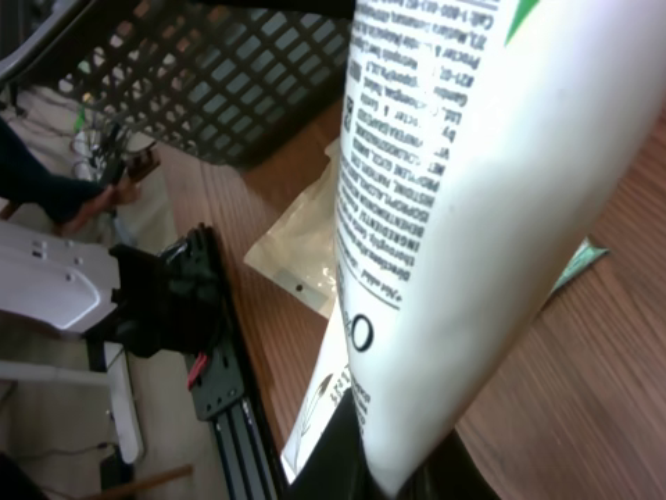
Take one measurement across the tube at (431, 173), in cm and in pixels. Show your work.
Real span: about 3.9 cm
Endpoints: (343, 119), (570, 257)
Apparent span = sqrt((570 - 343)^2 + (257 - 119)^2) = 266 px
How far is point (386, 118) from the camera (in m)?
0.061
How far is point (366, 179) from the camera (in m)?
0.065
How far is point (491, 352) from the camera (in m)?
0.065
